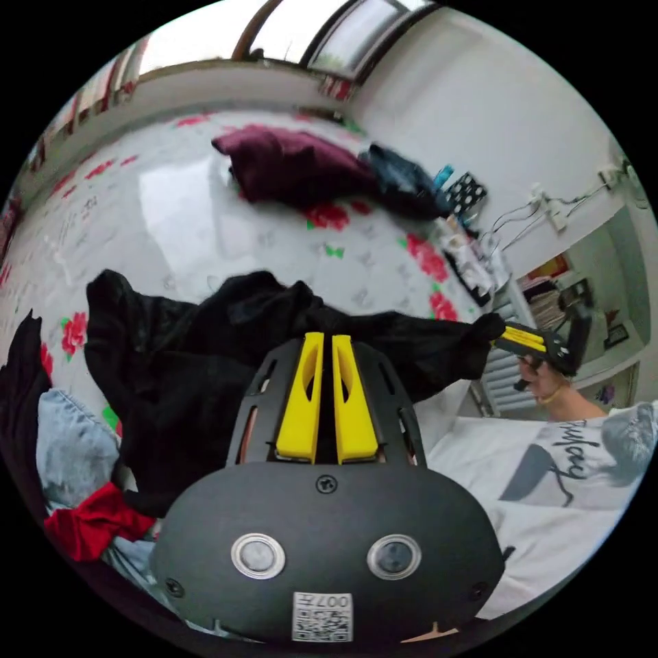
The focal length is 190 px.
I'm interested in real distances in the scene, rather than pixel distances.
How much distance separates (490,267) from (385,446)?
61.19 inches

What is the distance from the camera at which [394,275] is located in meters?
0.47

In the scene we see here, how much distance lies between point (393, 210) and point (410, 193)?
13.0 cm

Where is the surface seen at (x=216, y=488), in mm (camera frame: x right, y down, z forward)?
(-35, 46, 40)

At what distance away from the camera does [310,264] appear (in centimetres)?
37.1

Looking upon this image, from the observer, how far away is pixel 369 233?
0.49 meters

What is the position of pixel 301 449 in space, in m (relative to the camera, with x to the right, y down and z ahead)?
(-0.011, 0.040, 0.060)

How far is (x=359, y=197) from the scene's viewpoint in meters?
0.56

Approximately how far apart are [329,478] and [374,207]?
2.385 ft

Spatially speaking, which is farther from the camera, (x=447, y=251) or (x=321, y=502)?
(x=447, y=251)

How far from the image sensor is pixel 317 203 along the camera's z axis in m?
0.46

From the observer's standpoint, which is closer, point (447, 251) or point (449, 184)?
point (447, 251)

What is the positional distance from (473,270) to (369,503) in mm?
935

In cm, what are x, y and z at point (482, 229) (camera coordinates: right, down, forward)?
(110.2, -76.8, 103.1)

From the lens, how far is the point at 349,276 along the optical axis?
1.310 ft

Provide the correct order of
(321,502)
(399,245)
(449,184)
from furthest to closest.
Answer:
(449,184) → (399,245) → (321,502)

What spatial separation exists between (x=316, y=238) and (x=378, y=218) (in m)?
0.29

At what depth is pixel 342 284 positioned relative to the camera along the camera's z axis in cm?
38.4

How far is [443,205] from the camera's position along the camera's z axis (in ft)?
1.95

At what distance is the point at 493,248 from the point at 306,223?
1.45m

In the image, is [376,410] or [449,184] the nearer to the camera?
[376,410]

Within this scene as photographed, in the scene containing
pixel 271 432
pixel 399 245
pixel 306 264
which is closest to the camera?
pixel 271 432

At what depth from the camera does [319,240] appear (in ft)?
1.33
